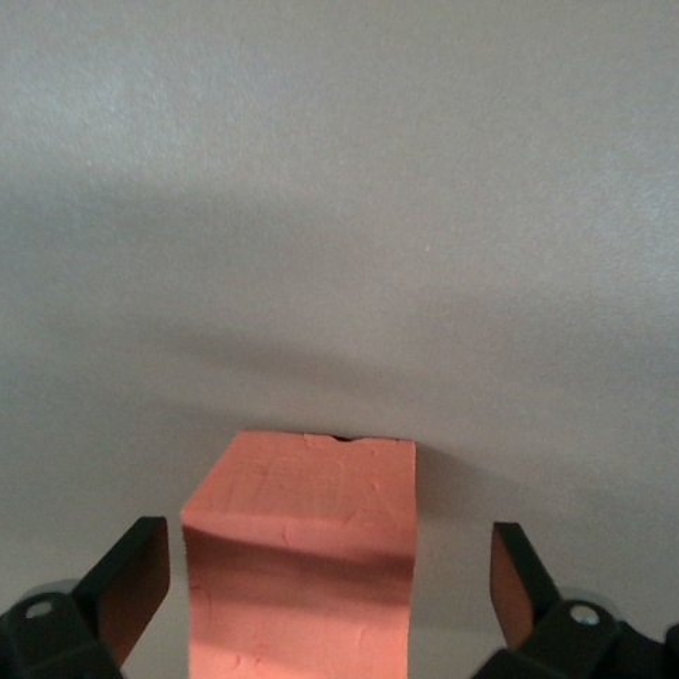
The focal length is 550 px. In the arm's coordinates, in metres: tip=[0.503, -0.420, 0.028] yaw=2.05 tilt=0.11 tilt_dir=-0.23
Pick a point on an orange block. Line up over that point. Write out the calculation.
Orange block: pixel (302, 553)
Spot straight below the gripper: (330, 552)
Offset right in the image ≈ -0.003 m
Offset up in the image ≈ 0.016 m
Image right, in the arm's axes = (cos(yaw), sin(yaw)) = (cos(2.05), sin(2.05)) = (-0.461, 0.887)
Image up, in the arm's axes = (-sin(yaw), cos(yaw)) = (-0.887, -0.461)
Move = offset right × image right + offset up × image up = -0.003 × (-0.461, 0.887) + 0.016 × (-0.887, -0.461) = (-0.013, -0.010) m
New position = tip + move = (0.503, -0.420) + (-0.013, -0.010) = (0.490, -0.430) m
Length of the move = √((-0.013)² + (-0.010)²) = 0.016 m
Lined up to begin with (within 0.02 m)? 0.016 < 0.02, so yes
